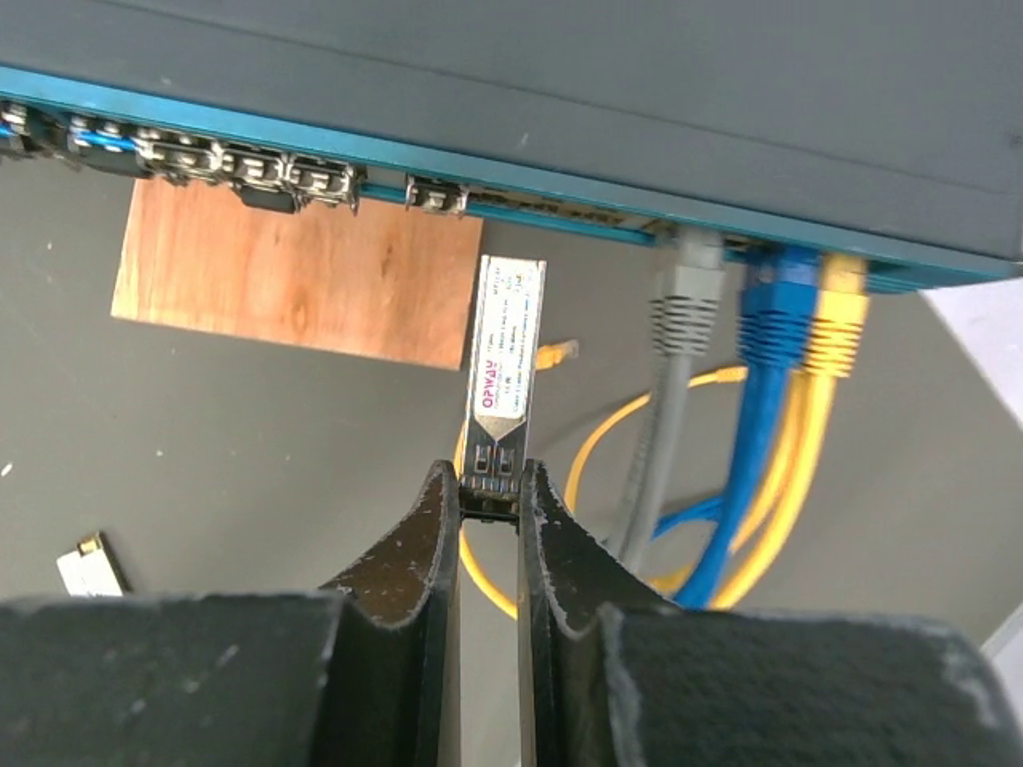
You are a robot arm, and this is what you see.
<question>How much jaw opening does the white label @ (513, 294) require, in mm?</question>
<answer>11 mm</answer>
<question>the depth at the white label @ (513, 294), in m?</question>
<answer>0.127 m</answer>
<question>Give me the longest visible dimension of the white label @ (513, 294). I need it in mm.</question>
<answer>32 mm</answer>
